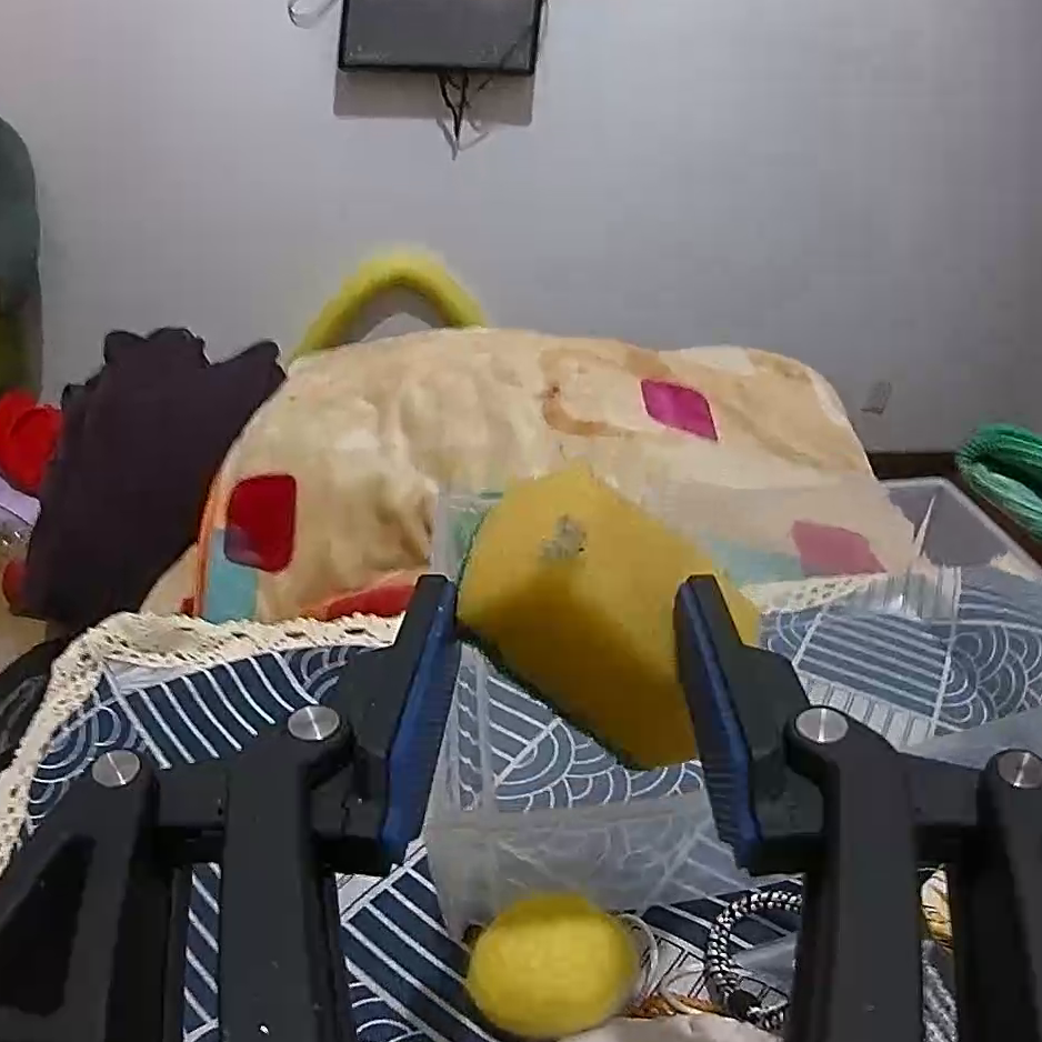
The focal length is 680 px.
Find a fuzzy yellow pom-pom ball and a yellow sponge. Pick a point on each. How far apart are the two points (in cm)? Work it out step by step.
Fuzzy yellow pom-pom ball: pixel (554, 967), depth ≈ 13.5 cm
Yellow sponge: pixel (572, 575), depth ≈ 10.6 cm
Difference across the image ≈ 11.6 cm
Depth difference = 13.5 - 10.6 = 2.9 cm
Distance = √(difference across the image² + depth difference²) = √(11.6² + 2.9²) = 12.0 cm
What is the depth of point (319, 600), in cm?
53.1
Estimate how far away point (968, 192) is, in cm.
157.9
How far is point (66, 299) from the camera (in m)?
1.283
